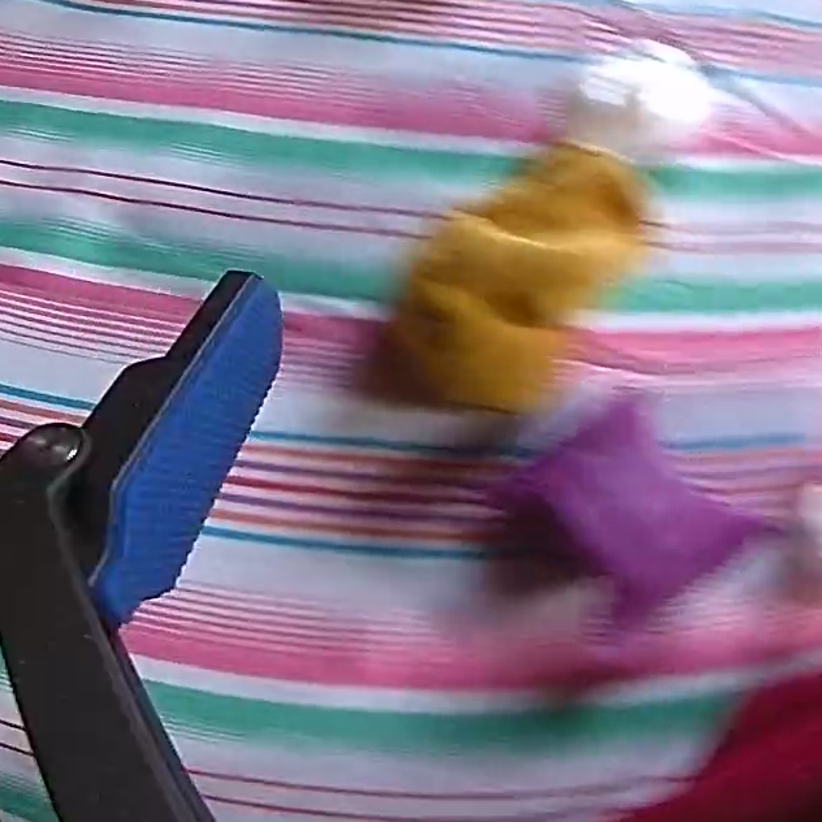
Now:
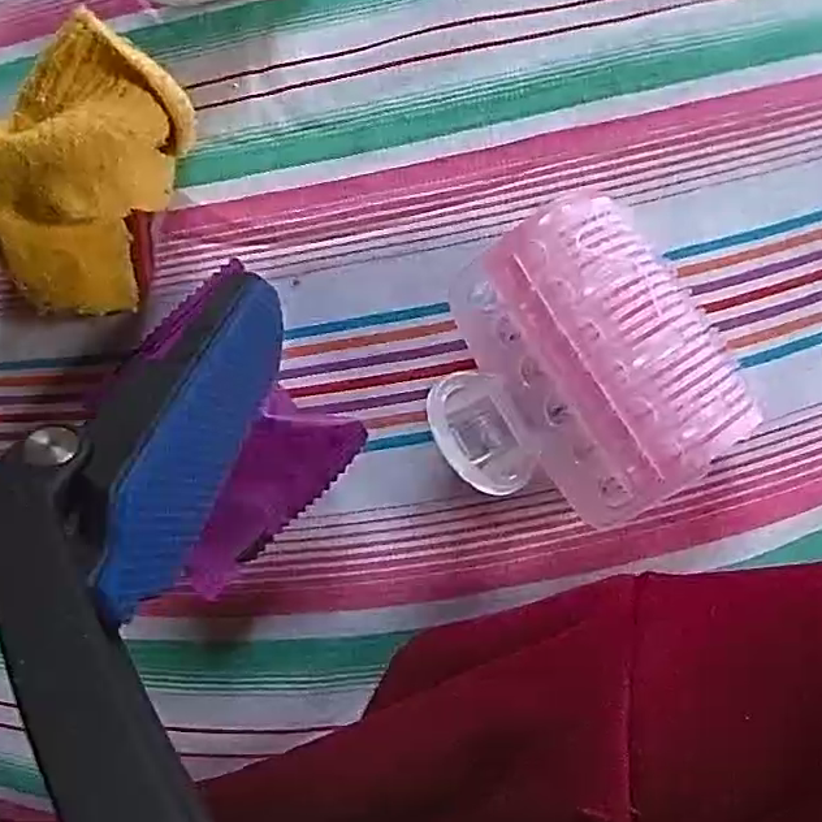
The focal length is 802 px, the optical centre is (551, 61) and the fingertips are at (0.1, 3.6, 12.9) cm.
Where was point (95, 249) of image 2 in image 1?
[534, 353]
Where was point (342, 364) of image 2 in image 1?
[707, 475]
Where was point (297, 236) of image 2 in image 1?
[664, 367]
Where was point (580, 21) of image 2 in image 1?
out of view
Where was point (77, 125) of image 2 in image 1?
[594, 250]
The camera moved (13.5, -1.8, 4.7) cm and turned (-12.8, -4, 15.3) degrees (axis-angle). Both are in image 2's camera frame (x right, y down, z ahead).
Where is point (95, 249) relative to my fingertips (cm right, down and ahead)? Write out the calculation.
In image 1: (534, 353)
Lens distortion: too large to triangulate
Depth ≈ 16.3 cm
Right of the camera ≈ -10.8 cm
Down from the camera ≈ 4.4 cm
From the fingertips = (right, down, depth) − fingertips = (-10.8, 4.4, 16.3) − (0.1, 3.6, 12.9) = (-10.9, 0.8, 3.4) cm
If I closed now, would that point be between the fingertips? no
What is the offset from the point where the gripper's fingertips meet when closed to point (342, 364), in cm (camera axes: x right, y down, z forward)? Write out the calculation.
In image 1: (707, 475)
Lens distortion: too large to triangulate
Depth ≈ 18.0 cm
Right of the camera ≈ -5.1 cm
Down from the camera ≈ 7.4 cm
From the fingertips = (right, down, depth) − fingertips = (-5.1, 7.4, 18.0) − (0.1, 3.6, 12.9) = (-5.2, 3.8, 5.1) cm
If I closed now, would that point be between the fingertips? no
